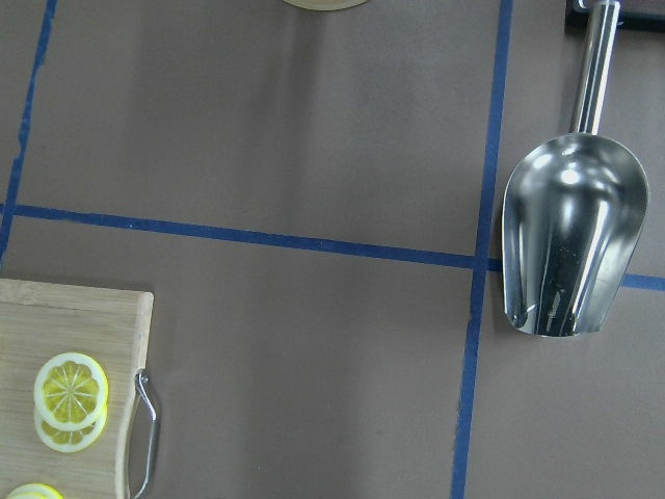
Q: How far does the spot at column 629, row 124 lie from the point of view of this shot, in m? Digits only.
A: 0.380
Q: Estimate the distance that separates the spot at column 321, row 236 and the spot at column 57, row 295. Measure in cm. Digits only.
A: 21.9
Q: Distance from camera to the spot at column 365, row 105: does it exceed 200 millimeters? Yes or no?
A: Yes
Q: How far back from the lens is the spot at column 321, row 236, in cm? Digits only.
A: 39.2
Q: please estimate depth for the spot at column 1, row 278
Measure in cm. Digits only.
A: 41.1
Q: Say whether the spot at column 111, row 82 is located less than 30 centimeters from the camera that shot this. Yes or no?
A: No
